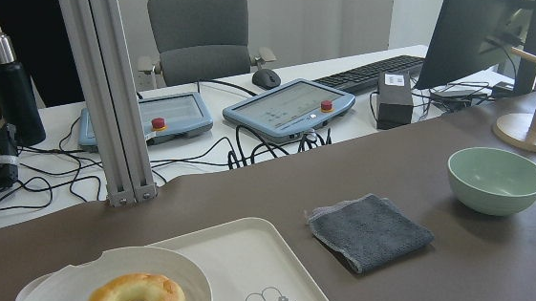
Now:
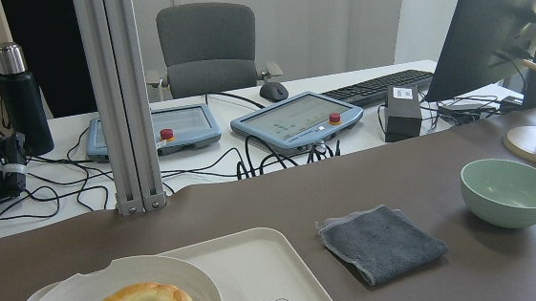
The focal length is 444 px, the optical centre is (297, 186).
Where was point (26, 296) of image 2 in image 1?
[18, 288]
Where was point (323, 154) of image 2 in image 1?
[314, 142]
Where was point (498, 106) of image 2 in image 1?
[490, 92]
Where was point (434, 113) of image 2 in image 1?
[426, 99]
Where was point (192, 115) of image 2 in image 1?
[184, 103]
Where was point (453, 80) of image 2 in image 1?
[444, 67]
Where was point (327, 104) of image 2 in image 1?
[319, 91]
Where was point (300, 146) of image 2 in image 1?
[292, 134]
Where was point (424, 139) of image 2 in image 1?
[415, 127]
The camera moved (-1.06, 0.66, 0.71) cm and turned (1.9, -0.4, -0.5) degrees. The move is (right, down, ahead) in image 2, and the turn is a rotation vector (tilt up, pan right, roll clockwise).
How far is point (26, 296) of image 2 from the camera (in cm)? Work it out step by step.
In image 1: (18, 288)
Lens distortion: small
Corrected for the turn = (18, 288) rotated by (-1.9, 0.4, 0.5) degrees = (19, 301)
Parallax in x = 19 - 26 = -7 px, too small to triangulate
Depth: about 50.2 cm
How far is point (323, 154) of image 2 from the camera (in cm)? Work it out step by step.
In image 1: (314, 142)
Lens distortion: small
Corrected for the turn = (314, 142) rotated by (-1.9, 0.4, 0.5) degrees = (317, 157)
Parallax in x = 317 - 323 = -6 px, too small to triangulate
Depth: about 90.0 cm
